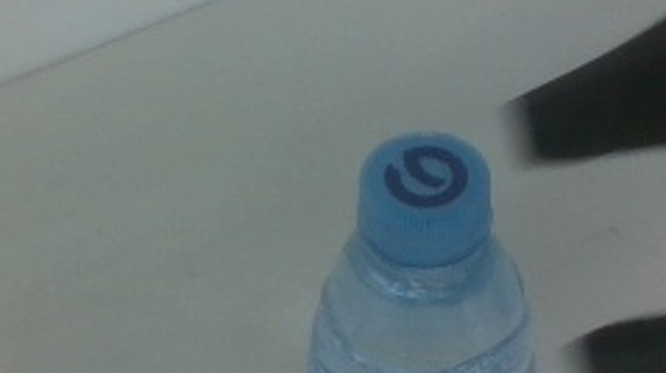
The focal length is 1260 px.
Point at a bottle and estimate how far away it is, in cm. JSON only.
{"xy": [422, 363], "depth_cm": 33.1}
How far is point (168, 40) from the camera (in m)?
0.610
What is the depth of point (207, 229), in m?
0.523
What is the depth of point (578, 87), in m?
0.317
